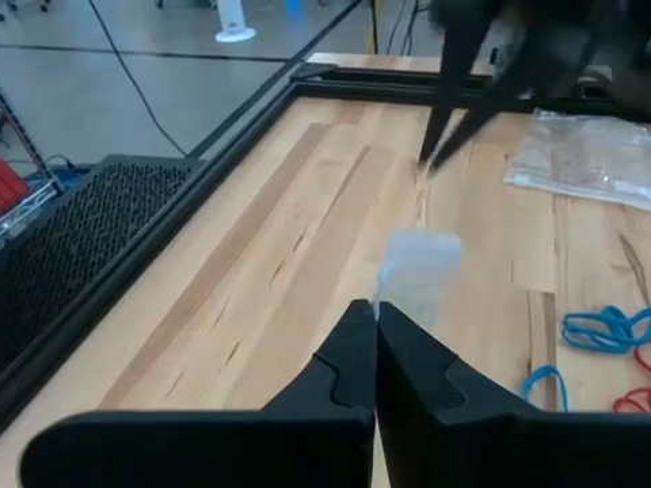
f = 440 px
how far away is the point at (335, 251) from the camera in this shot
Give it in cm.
42 cm or so.

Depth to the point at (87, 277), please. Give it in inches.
Estimated at 25 in.

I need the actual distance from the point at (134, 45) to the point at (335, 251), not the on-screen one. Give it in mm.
Estimated: 3824 mm.

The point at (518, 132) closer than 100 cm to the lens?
yes

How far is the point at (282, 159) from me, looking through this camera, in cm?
Roughly 55 cm.

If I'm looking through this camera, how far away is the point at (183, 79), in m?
The point at (183, 79) sits about 2.92 m away.

